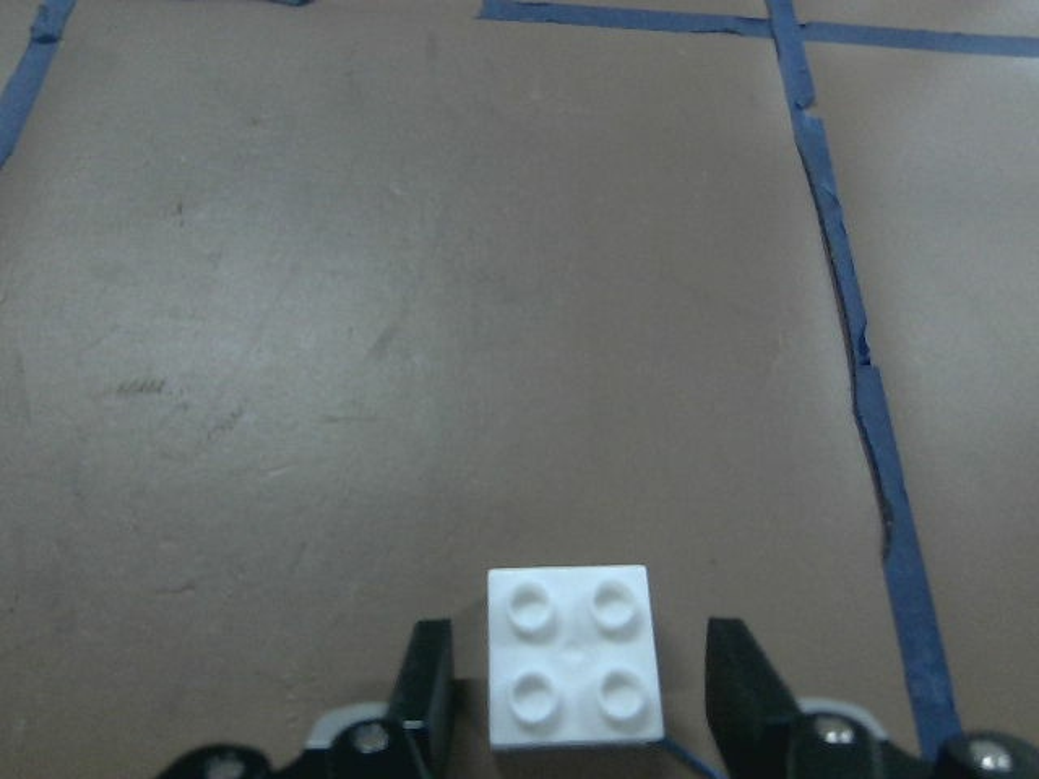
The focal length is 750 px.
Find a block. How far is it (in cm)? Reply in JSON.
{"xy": [572, 677], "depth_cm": 13.7}
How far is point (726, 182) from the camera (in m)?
0.224
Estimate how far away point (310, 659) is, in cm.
15.5
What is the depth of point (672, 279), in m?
0.206
